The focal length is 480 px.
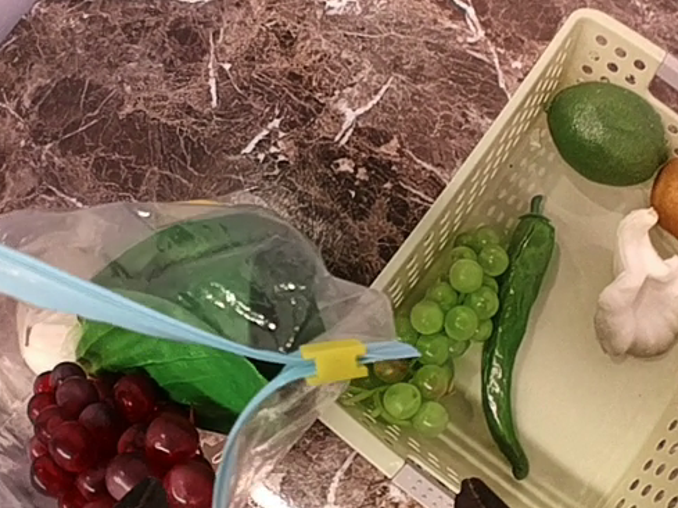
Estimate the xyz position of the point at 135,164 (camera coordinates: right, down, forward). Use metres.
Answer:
(-0.169, -0.075, 0.365)

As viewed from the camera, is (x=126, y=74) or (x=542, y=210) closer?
(x=542, y=210)

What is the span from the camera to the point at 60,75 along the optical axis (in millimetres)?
413

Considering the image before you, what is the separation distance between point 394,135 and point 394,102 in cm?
2.9

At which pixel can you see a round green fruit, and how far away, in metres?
(607, 133), 0.253 metres

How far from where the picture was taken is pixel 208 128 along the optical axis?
362 millimetres

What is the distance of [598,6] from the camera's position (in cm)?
34.1

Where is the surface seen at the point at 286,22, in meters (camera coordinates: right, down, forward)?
(-0.044, -0.201, 0.378)

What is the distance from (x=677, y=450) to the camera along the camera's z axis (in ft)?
0.705

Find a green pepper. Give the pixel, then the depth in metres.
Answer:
[515,326], 0.263 metres

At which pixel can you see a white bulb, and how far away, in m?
[645,301], 0.251 m

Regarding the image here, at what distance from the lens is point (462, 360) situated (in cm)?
28.6

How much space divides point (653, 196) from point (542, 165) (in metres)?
0.082

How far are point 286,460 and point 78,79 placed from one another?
0.402 metres

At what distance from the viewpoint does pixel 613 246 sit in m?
0.288

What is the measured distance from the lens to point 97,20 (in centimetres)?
42.5

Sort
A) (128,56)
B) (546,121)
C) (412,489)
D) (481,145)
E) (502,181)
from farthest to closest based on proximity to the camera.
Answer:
(128,56)
(502,181)
(546,121)
(481,145)
(412,489)

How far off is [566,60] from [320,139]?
18.4 cm

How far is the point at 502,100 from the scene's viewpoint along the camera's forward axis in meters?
0.330

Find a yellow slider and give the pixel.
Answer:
(334, 360)

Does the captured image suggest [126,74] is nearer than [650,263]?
No
